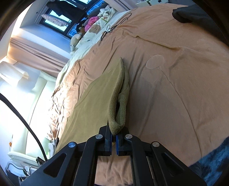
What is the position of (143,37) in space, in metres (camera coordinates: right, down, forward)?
(0.101, -0.193, 0.244)

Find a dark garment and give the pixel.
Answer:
(188, 12)

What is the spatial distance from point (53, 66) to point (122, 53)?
1.380 meters

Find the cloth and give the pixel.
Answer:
(97, 100)

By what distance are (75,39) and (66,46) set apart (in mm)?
209

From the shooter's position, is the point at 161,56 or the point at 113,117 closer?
the point at 113,117

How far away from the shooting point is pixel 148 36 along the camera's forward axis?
0.756 ft

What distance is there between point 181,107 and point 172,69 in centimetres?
7.7

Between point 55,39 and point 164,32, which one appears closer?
point 164,32

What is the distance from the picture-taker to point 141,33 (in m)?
0.262

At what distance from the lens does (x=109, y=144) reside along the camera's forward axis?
0.072m

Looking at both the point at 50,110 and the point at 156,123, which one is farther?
the point at 50,110

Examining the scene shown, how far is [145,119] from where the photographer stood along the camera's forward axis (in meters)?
0.155

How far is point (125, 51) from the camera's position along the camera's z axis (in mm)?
288

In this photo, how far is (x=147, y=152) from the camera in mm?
63

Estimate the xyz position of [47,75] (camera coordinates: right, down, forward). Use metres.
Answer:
(-1.172, -0.360, 1.277)

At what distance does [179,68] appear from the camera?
0.433 ft

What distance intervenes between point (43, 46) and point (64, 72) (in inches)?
25.49

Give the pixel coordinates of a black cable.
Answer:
[114,27]

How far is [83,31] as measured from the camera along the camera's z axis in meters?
1.265
